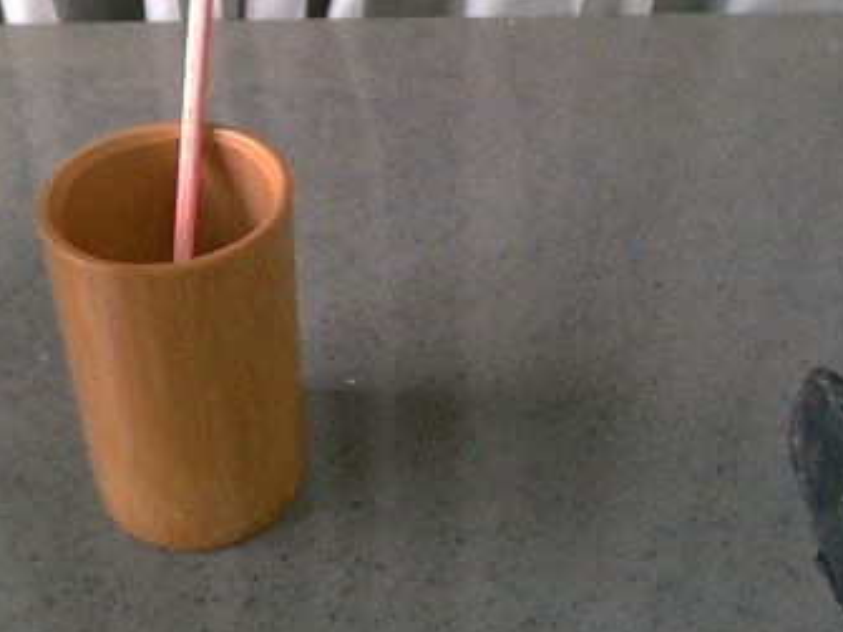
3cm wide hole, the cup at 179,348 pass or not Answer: No.
